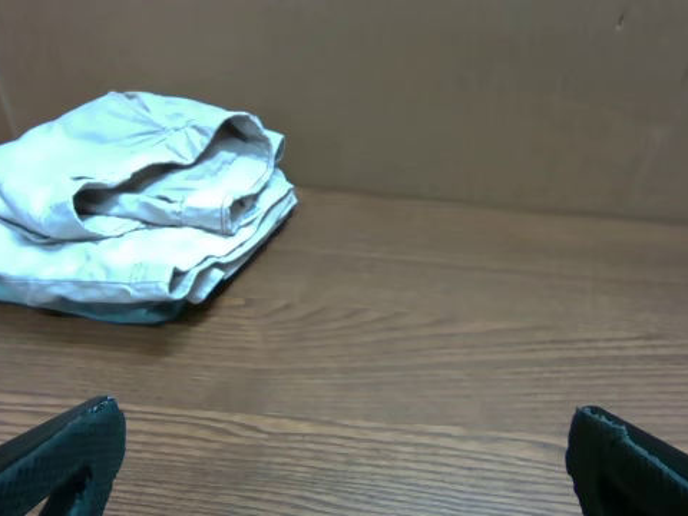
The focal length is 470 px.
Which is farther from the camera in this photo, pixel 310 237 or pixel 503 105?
pixel 503 105

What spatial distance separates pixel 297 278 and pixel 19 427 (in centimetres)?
23.6

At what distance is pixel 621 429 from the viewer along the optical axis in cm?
7.9

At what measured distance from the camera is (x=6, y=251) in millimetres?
345

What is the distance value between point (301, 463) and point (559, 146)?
0.495 meters

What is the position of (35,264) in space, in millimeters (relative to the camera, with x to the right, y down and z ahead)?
(-217, 5, 328)

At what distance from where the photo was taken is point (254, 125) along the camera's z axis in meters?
0.465

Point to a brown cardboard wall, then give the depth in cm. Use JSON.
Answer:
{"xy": [465, 86], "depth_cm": 53.7}

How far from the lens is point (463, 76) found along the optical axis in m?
0.531

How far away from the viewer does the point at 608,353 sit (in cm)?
38.3

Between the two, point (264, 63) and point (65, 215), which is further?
point (264, 63)

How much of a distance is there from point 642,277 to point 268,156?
0.421 meters

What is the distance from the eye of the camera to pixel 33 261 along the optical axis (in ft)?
1.093

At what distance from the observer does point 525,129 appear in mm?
563

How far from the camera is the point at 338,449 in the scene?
0.285 meters

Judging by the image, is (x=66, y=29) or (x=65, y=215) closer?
(x=65, y=215)

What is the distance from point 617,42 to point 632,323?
308 mm

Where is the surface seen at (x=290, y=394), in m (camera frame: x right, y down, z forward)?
(-0.037, 0.094, 0.319)
